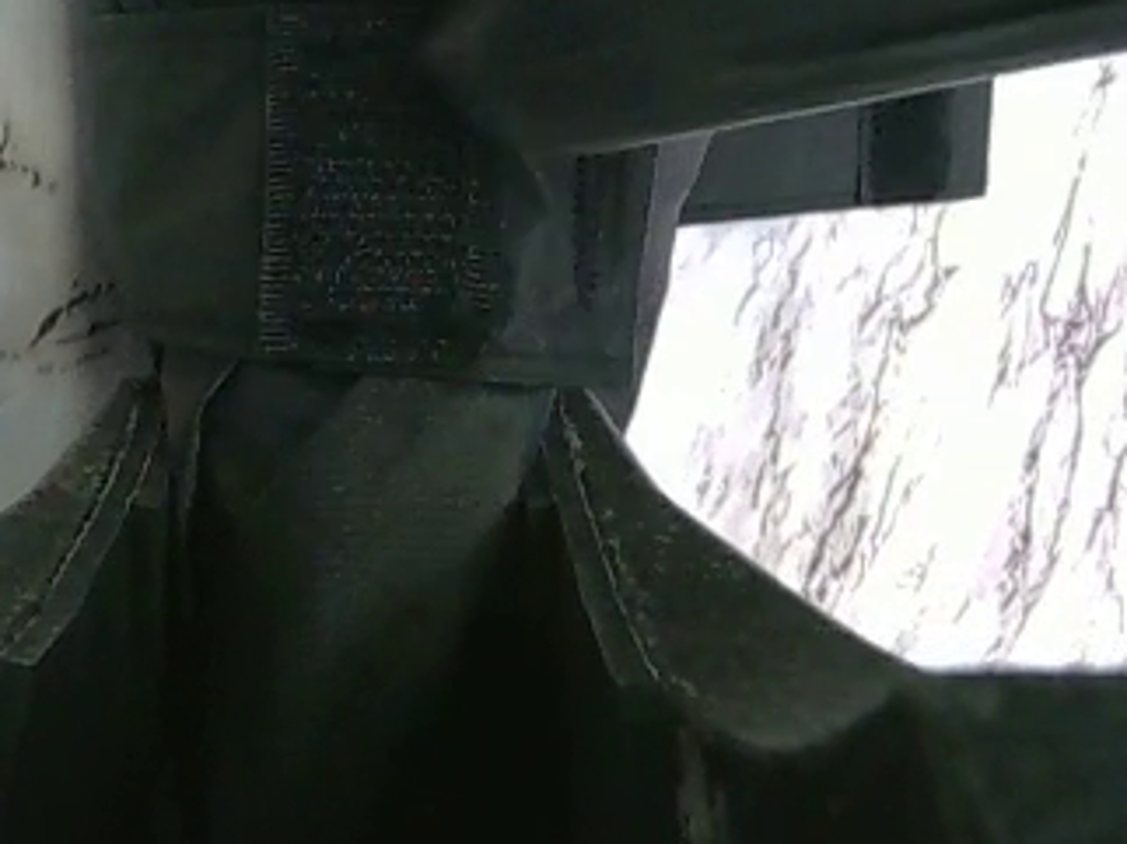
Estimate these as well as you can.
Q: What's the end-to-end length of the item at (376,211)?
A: about 51mm
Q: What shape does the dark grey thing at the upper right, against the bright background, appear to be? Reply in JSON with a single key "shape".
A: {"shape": "rectangular"}
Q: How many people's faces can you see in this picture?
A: There are no faces in the picture.
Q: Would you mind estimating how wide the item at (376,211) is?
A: about 29mm
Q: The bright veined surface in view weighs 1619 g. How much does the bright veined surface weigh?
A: 1619 g
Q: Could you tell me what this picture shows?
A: It is a close-up view of dark, shadowed gripper parts in front of a bright white surface with dark, marble-like veins, with a dark grey object at the upper right.
